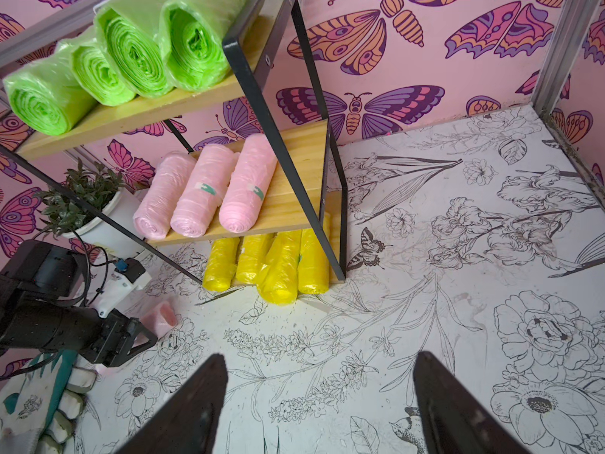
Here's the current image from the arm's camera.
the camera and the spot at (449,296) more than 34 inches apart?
No.
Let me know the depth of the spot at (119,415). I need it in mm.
469 millimeters.
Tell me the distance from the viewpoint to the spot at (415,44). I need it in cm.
48.9 centimeters.
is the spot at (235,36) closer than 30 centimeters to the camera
Yes.
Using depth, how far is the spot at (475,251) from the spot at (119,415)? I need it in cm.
65.7 centimeters.
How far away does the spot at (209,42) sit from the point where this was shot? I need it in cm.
18.5 centimeters.
